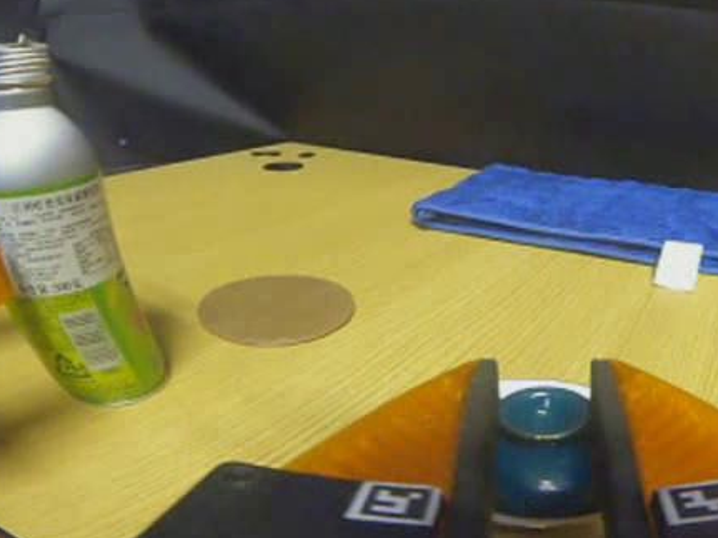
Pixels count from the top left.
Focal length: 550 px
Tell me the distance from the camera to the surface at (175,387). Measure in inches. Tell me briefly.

Estimated at 10.5 inches.

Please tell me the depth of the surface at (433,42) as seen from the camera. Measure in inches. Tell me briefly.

22.0 inches.

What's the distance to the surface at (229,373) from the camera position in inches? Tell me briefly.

Roughly 11.0 inches.

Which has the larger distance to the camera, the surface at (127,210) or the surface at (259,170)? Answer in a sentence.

The surface at (259,170) is the farther one.

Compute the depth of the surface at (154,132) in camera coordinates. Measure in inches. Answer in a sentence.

The camera is 31.2 inches from the surface at (154,132).

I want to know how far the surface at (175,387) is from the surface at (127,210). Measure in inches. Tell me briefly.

Estimated: 13.9 inches.

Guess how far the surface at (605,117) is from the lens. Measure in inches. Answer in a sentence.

It's about 19.5 inches away.

